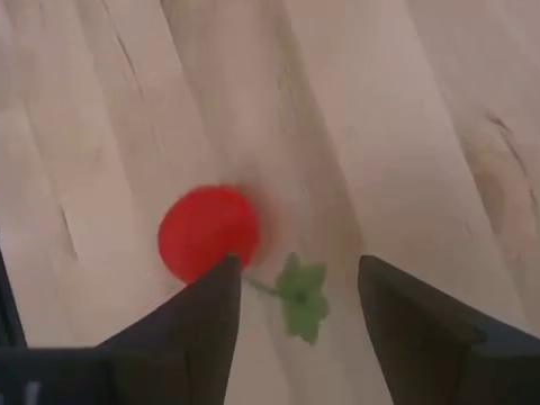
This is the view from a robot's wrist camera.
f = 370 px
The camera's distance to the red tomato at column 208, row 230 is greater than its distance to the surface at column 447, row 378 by 7.5 cm.
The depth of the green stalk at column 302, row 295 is 14.7 cm.
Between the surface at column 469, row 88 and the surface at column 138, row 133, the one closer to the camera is the surface at column 469, row 88.
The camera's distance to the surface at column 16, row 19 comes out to 20.2 cm.
